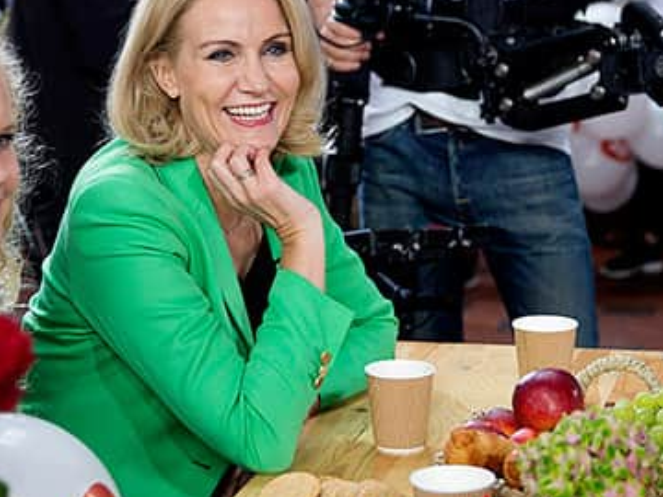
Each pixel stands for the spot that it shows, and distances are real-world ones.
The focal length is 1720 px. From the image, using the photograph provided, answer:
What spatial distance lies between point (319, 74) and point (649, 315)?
11.5 feet

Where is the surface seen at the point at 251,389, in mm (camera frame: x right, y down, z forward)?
(-102, 180, 2207)

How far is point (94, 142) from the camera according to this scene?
422 centimetres

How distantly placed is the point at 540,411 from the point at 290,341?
0.36 metres

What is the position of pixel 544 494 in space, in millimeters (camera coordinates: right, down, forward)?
(202, 233, 1634)

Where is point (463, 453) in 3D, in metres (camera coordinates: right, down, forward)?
(0.15, 0.24, 2.02)

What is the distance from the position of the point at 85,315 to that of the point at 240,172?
31 cm

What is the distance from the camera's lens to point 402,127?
3.22 metres

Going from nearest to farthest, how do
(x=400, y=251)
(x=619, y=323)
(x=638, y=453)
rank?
(x=638, y=453)
(x=400, y=251)
(x=619, y=323)

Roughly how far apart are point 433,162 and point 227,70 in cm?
76

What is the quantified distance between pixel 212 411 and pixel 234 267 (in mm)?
370

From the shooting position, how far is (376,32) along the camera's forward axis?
9.84 ft

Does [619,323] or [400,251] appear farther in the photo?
[619,323]

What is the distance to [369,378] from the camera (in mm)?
2210

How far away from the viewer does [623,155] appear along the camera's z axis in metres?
6.04

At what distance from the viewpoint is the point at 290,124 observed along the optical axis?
270 centimetres

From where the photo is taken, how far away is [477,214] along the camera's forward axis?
3.19 metres

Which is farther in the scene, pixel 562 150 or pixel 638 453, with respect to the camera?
pixel 562 150

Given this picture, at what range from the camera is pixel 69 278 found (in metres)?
2.36

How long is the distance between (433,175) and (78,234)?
40.2 inches

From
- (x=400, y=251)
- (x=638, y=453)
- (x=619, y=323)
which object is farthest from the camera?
(x=619, y=323)

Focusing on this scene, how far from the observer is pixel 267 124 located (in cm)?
256
